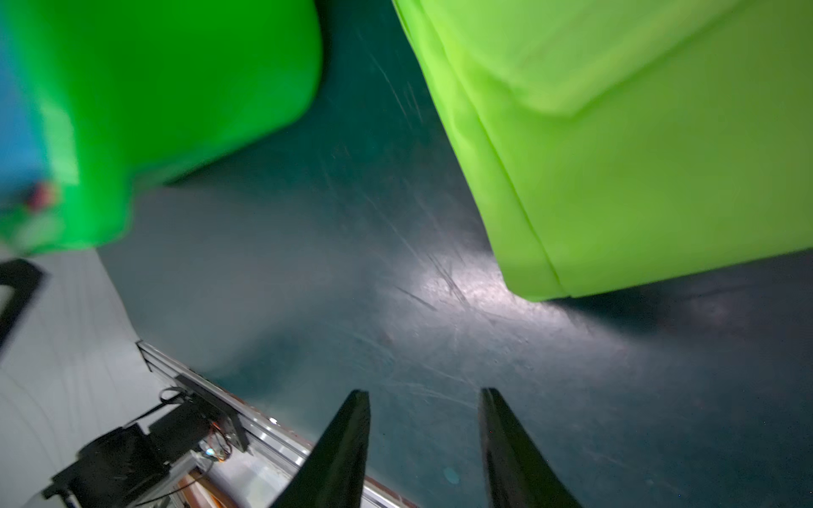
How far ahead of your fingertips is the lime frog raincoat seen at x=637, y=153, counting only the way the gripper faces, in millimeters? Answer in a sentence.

Along the tool axis, the lime frog raincoat seen at x=637, y=153 sits beyond the tool tip by 17 mm.

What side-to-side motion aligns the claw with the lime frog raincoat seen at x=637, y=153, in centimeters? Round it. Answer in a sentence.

Laterally, the lime frog raincoat seen at x=637, y=153 lies away from the gripper tips by 6 cm to the right.

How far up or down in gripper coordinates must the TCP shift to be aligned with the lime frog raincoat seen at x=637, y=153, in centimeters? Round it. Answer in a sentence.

The TCP, moving up or down in the gripper's frame to center on the lime frog raincoat seen at x=637, y=153, needs to go 8 cm up.

